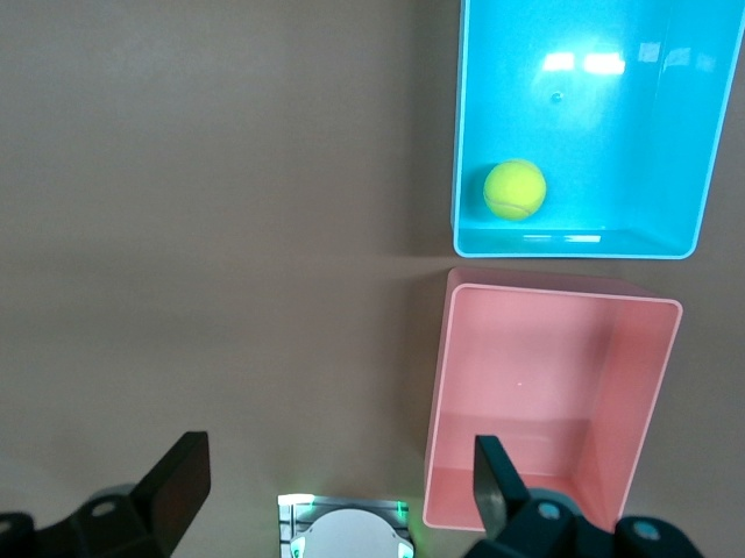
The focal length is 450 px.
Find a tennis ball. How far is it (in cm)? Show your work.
Pixel: (513, 191)
Edge pixels: (483, 190), (546, 190)
Size in the image = 546 - 483 = 63 px
True size ≈ 6.1 cm
Depth = focal length · true size / size in the image = 450 · 6.1 / 63 = 43.6 cm
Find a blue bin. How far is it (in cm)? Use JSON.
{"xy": [605, 140], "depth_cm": 50.1}
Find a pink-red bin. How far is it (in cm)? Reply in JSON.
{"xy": [547, 383], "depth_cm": 59.3}
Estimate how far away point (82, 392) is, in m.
0.617
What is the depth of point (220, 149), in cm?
51.5
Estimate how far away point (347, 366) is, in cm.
59.8
